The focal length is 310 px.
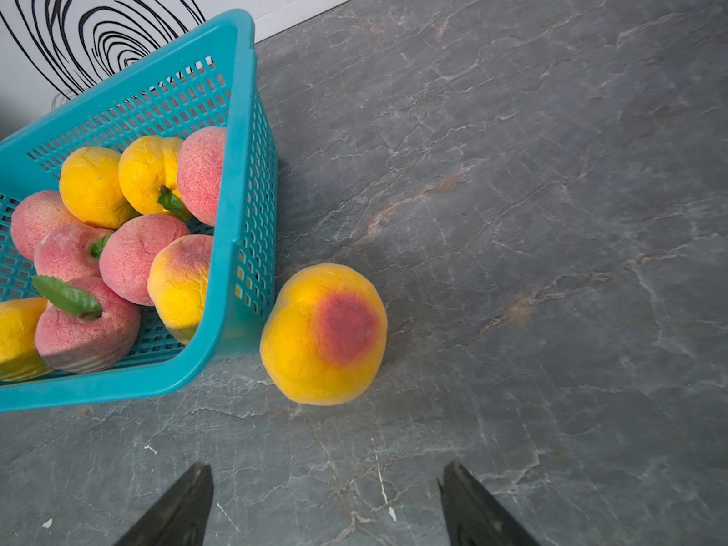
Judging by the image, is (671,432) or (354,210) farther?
(354,210)

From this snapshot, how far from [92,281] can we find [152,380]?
0.176 metres

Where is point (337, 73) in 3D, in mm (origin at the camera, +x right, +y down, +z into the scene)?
(-30, -201, 328)

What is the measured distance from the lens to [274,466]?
0.201 m

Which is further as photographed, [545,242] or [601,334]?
[545,242]

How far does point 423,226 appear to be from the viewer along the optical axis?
0.235 metres

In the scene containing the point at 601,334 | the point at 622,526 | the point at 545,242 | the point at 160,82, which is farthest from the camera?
the point at 160,82

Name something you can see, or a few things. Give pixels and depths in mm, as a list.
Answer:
- red blush (323,335): 150 mm

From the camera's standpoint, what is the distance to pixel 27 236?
0.875ft

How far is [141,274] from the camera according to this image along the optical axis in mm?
219

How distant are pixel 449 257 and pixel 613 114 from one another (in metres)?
0.141

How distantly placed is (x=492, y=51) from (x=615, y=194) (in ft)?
0.509

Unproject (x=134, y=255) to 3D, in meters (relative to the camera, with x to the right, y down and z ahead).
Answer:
(-0.180, -0.013, 0.218)

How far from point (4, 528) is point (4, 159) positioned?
1.142ft

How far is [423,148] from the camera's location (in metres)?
0.261

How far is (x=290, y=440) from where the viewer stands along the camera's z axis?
20.5 cm

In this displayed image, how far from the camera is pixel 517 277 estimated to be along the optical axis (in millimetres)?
206

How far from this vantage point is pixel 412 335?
20.9 centimetres
